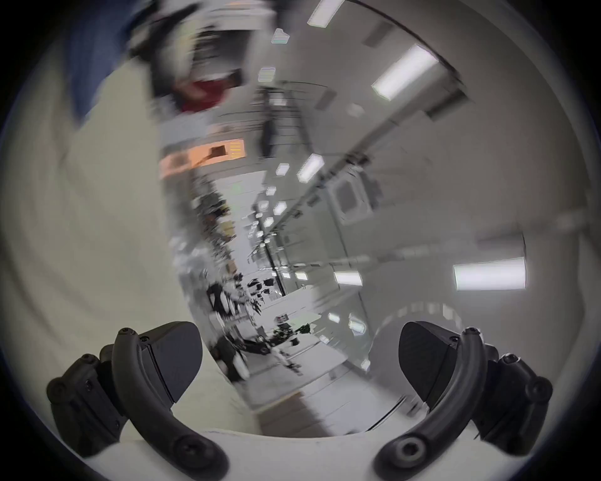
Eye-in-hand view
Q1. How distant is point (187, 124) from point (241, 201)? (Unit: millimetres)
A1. About 5339mm.

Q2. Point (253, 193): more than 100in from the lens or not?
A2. Yes.

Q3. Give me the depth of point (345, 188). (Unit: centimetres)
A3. About 359.4cm.

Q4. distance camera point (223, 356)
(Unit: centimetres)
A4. About 195.1cm.

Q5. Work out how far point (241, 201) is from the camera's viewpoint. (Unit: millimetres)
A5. About 7238mm.

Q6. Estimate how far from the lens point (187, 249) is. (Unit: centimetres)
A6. About 323.5cm.

